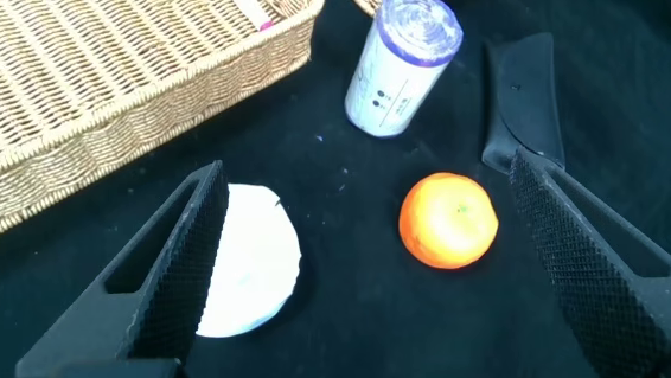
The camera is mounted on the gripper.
Of the two, the spot at (273, 36) and the spot at (244, 305), the farther is the spot at (273, 36).
Looking through the camera, the spot at (83, 24) is about 13 in away.
From the lens, the spot at (153, 307) is about 3 in away.
For the spot at (419, 147) versus the spot at (198, 255), closer to the camera is the spot at (198, 255).
